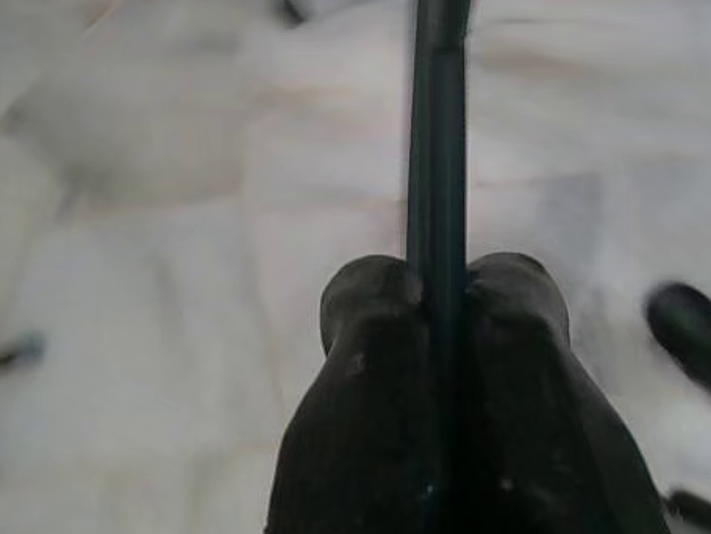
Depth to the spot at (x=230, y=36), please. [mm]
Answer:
815 millimeters
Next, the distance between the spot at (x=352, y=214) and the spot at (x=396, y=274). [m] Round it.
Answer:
0.64 meters
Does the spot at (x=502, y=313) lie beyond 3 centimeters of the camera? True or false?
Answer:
true
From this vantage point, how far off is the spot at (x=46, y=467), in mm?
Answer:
730 millimeters
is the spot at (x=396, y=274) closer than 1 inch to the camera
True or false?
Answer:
false
